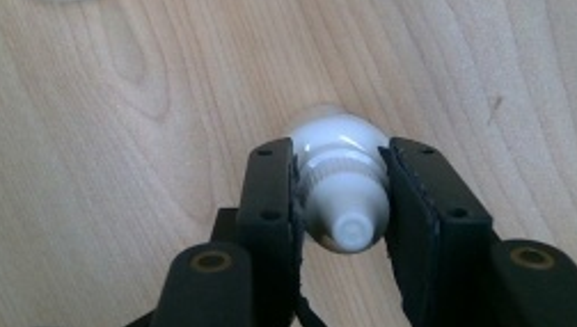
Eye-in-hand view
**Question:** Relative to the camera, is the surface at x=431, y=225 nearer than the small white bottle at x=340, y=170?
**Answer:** yes

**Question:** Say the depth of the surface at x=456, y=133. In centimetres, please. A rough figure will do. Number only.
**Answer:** 16

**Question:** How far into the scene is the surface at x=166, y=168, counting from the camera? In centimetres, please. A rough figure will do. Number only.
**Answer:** 16

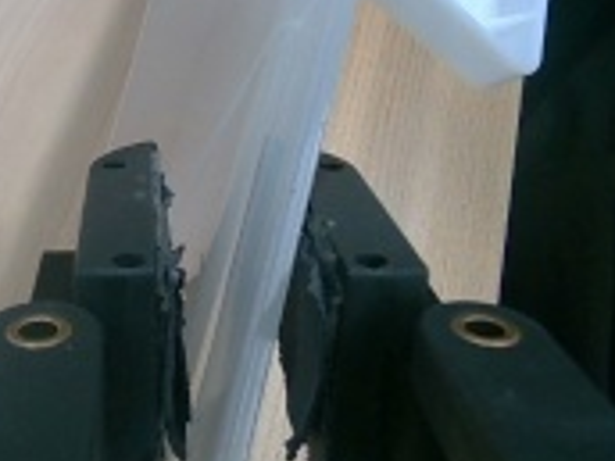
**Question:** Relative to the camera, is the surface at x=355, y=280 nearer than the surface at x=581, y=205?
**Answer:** yes

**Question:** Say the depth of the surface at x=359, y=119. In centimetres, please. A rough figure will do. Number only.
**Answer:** 22

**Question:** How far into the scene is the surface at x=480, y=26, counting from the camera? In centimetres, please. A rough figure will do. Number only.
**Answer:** 15

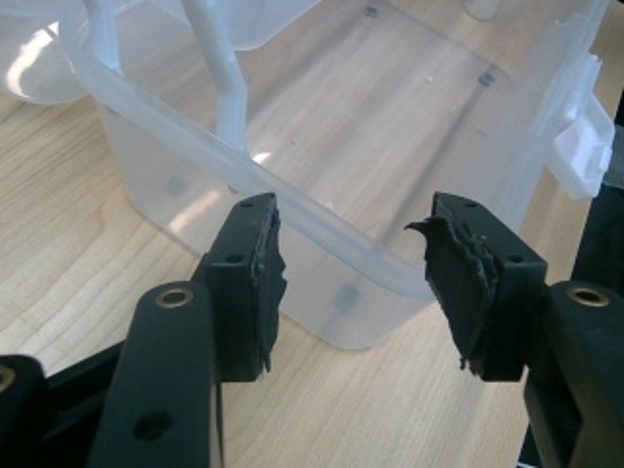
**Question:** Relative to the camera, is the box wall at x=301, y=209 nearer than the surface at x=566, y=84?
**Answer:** yes

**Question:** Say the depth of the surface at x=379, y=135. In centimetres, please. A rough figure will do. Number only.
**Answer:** 30

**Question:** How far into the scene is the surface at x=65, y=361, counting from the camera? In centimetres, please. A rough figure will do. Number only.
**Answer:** 19

